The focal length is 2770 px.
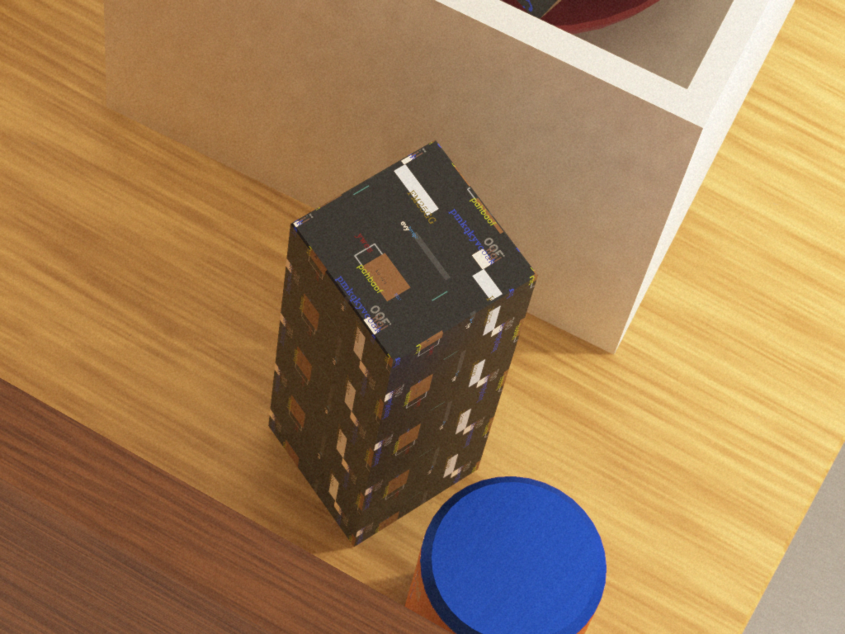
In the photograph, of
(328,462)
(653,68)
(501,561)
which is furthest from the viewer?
(653,68)

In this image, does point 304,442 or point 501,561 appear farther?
point 304,442

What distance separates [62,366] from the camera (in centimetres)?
122.2

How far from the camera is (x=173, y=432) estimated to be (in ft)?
3.98

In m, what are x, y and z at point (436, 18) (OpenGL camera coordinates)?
(0.005, 0.116, -1.071)

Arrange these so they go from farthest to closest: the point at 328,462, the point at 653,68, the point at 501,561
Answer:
the point at 653,68, the point at 328,462, the point at 501,561

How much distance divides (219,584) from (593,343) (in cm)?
66.1

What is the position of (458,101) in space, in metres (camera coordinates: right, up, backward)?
(0.015, 0.087, -1.119)

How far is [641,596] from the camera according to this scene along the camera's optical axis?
120.3 cm

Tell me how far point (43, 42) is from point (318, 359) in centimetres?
27.6

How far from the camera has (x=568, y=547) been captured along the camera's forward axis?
3.583 feet

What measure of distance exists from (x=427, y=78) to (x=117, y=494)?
0.53 m

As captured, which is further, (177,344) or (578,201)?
(177,344)

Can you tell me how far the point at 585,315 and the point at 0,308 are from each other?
0.854 ft

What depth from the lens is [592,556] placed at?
3.581ft

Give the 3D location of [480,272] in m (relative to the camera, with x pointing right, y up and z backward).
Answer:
(0.022, 0.016, -1.030)

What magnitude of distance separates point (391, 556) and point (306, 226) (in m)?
0.22

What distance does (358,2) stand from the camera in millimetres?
1088

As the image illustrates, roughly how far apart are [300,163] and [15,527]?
613 mm

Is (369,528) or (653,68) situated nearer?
(369,528)

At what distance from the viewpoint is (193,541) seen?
604 millimetres

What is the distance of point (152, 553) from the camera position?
60.2 cm

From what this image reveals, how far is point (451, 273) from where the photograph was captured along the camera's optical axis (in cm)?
102.8
